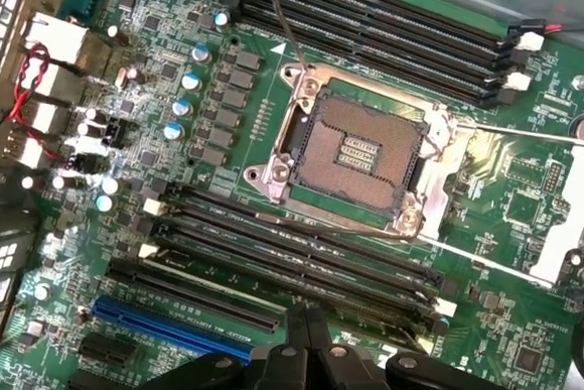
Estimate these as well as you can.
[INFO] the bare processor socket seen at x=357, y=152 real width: 0.057 metres.
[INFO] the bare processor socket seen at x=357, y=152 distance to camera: 0.205 metres.
